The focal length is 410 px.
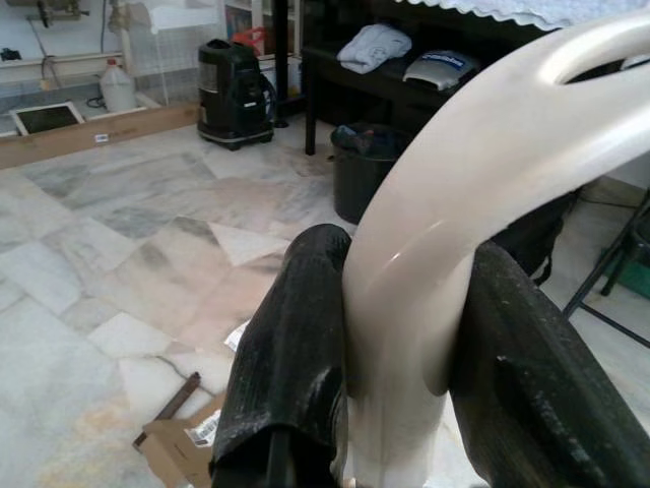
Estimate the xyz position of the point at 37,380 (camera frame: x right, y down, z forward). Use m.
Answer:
(-0.619, 0.311, 0.890)

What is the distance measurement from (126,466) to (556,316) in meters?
0.916

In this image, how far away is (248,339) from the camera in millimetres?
63

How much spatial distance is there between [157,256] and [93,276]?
0.564ft

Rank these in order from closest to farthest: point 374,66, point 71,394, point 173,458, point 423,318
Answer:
1. point 423,318
2. point 173,458
3. point 71,394
4. point 374,66

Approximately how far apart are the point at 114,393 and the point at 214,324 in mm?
257

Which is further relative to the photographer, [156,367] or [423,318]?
[156,367]

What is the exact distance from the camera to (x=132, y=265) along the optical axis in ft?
3.861

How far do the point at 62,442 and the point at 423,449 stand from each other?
951 mm

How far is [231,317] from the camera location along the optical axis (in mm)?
1043

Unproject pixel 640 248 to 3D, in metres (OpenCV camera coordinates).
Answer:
(0.602, 0.023, 0.783)

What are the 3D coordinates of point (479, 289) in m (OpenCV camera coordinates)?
(0.025, 0.008, 0.066)

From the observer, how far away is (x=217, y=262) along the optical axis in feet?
3.947

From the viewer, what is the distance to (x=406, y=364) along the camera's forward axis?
67 mm

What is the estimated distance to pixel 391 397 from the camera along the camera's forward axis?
0.239 ft

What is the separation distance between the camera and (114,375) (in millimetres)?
903

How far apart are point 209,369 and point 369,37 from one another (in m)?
1.162

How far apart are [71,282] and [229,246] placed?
429 millimetres

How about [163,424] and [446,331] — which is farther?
[163,424]

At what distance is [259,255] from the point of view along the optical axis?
1237 mm

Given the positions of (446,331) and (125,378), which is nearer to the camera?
(446,331)

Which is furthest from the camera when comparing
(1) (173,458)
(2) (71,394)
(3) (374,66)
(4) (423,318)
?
(3) (374,66)

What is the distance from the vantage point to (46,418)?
0.833 meters
